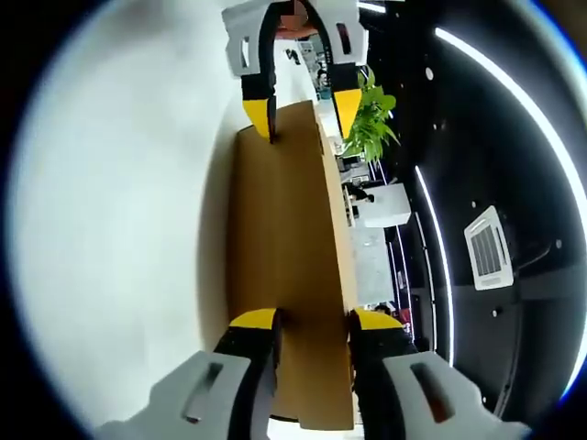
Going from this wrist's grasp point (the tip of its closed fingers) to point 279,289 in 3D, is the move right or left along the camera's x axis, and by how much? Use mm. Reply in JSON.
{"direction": "left", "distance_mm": 30}

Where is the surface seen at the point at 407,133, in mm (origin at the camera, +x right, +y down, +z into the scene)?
(2250, -2060, 3610)

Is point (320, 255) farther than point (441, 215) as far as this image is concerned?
No

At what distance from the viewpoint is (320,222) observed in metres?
0.123

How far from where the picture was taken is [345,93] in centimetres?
12.4

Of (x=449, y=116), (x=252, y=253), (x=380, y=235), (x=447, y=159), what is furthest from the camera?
(x=447, y=159)

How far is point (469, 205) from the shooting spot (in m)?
2.138

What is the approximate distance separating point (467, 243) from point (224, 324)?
3.153m

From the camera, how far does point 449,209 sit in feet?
8.913

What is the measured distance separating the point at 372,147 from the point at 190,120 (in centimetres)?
65.0

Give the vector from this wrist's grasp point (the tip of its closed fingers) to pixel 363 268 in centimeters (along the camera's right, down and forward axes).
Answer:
(29.6, 19.2, 90.0)

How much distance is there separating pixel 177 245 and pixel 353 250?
102.8cm

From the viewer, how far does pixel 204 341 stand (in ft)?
0.331

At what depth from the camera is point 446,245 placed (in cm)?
298.5

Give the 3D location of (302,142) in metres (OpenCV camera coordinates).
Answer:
(-0.006, -0.071, 0.157)

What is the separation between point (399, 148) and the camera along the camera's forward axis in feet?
14.079

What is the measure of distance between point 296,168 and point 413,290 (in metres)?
6.112

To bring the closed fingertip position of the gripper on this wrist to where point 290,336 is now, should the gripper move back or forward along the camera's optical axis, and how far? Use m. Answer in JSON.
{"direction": "back", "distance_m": 0.021}

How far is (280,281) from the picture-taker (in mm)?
119

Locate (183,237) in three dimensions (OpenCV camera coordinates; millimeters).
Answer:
(-84, 9, 110)

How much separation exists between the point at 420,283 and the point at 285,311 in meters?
5.809

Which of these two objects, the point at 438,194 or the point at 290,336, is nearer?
the point at 290,336

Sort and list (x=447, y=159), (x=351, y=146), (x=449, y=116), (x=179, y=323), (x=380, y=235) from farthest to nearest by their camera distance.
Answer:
(x=447, y=159), (x=449, y=116), (x=380, y=235), (x=351, y=146), (x=179, y=323)

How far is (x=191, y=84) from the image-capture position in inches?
4.63

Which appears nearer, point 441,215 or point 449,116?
point 449,116

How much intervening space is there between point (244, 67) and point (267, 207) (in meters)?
0.116

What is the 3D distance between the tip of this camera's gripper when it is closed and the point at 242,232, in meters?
0.082
